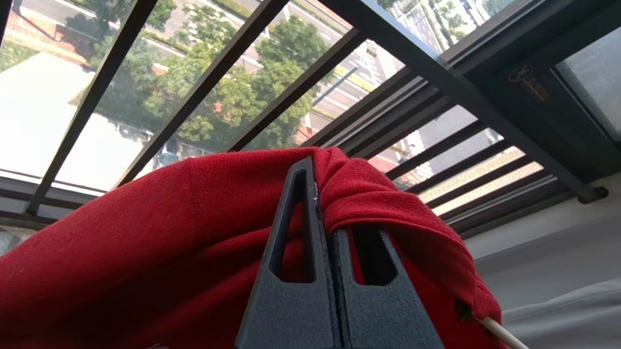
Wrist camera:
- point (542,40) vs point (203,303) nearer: Point (203,303)
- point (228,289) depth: 144 mm
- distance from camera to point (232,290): 144 mm
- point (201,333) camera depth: 150 mm
